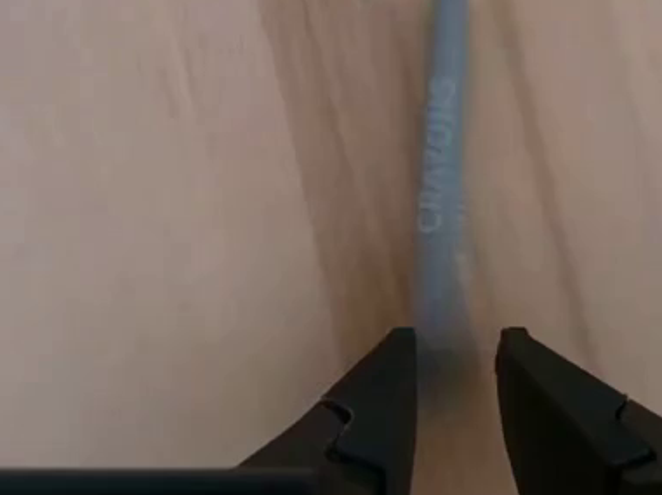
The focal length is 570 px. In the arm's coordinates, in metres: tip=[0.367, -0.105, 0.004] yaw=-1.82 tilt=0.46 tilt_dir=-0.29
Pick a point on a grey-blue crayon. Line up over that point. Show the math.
Grey-blue crayon: at (438, 303)
Going straight down, the gripper lands at: (458, 346)
Offset right in the picture ~ -0.004 m
Offset up in the picture ~ 0.009 m
Picture right, in the arm's axes = (cos(yaw), sin(yaw)) = (cos(-1.82), sin(-1.82)) = (-0.247, -0.969)
Picture up, in the arm's axes = (-sin(yaw), cos(yaw)) = (0.969, -0.247)
Move = offset right * picture right + offset up * picture up = -0.004 * (-0.247, -0.969) + 0.009 * (0.969, -0.247) = (0.010, 0.002) m
Target = tip + move = (0.367, -0.105) + (0.010, 0.002) = (0.377, -0.103) m
Distance to move = sqrt(0.010**2 + 0.002**2) = 0.010 m
Lined up to begin with (within 0.02 m)? 0.010 < 0.02, so yes
